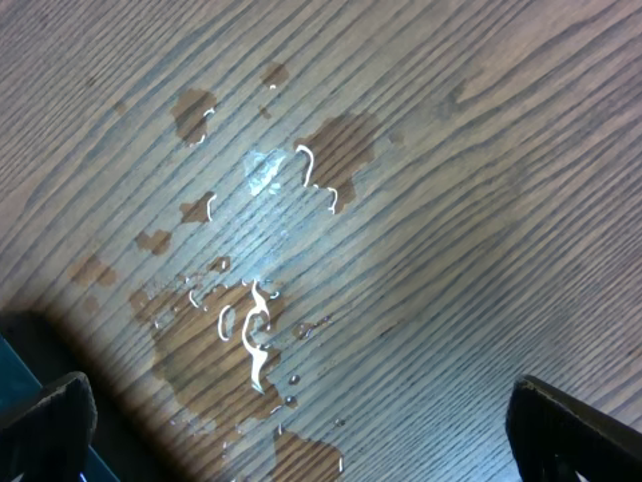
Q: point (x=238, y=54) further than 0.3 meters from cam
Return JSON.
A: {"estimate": false}
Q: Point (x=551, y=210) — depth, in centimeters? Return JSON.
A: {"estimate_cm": 22.3}
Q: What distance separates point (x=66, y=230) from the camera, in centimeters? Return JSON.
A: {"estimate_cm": 23.5}
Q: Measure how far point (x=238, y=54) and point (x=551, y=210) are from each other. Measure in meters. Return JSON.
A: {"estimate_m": 0.181}
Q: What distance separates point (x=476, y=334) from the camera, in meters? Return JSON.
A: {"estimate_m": 0.225}
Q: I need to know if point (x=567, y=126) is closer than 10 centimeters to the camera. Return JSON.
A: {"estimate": false}
